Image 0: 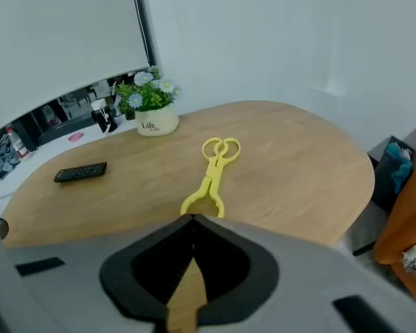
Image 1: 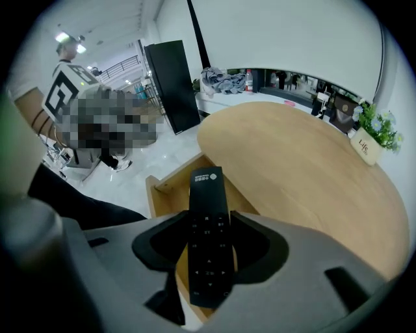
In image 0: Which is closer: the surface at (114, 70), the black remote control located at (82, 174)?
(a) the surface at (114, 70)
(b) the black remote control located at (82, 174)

(b)

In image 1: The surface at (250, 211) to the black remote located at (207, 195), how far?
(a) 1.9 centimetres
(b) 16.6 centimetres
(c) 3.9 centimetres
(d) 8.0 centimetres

(b)

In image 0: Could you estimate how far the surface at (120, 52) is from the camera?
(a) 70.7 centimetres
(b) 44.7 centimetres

(b)

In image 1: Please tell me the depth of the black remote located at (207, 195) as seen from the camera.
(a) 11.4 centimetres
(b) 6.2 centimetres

(a)

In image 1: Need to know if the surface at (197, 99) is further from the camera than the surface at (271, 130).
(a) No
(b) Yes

(b)

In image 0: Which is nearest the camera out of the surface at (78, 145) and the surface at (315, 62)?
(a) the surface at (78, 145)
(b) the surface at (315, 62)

(a)

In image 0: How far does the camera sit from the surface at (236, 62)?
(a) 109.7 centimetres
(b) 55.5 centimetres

(b)

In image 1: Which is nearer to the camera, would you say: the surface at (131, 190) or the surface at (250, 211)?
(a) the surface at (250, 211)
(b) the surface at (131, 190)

(a)

